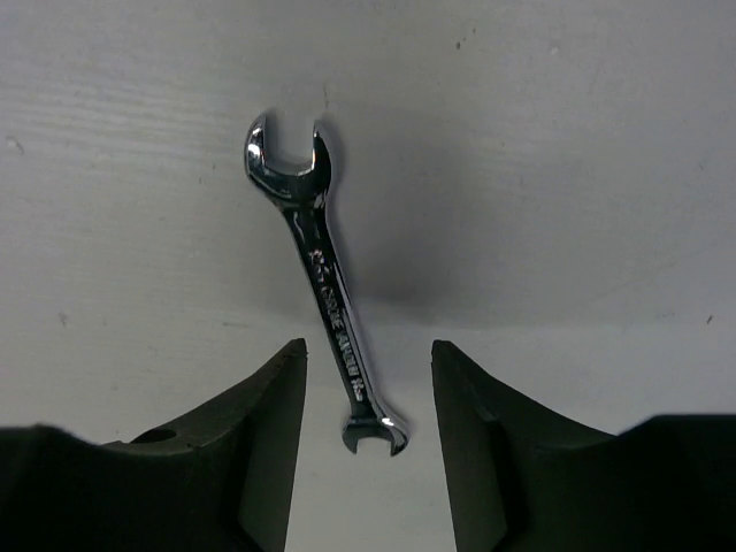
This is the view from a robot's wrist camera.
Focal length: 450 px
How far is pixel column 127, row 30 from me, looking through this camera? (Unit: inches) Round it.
4 in
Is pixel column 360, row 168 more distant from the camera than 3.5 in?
yes
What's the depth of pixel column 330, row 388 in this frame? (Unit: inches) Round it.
7 in
